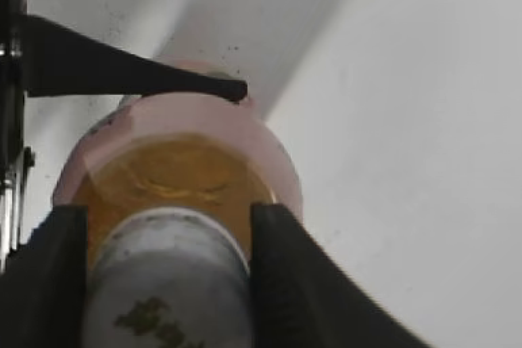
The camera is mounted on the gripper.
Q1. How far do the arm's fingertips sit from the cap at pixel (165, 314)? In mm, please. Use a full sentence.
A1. The gap between the jaw tips and the cap at pixel (165, 314) is about 16 mm.

